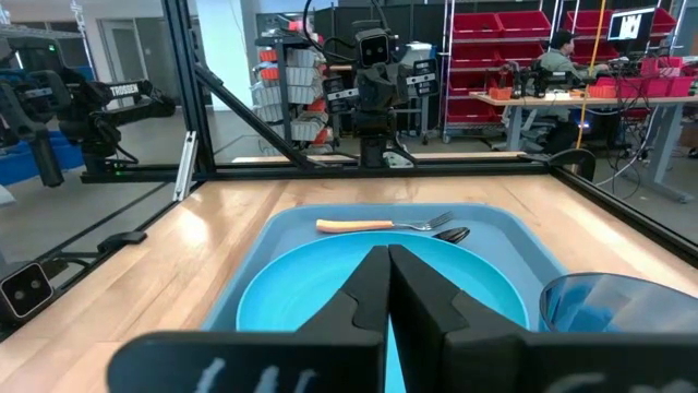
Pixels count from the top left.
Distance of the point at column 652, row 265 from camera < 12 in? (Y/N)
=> N
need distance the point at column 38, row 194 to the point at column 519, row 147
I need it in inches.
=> 164.4
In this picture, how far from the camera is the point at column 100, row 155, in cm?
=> 75.3
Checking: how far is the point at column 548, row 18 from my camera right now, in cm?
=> 407.6
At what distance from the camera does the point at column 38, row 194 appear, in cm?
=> 312.8
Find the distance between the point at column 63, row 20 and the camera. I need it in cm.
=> 360.5
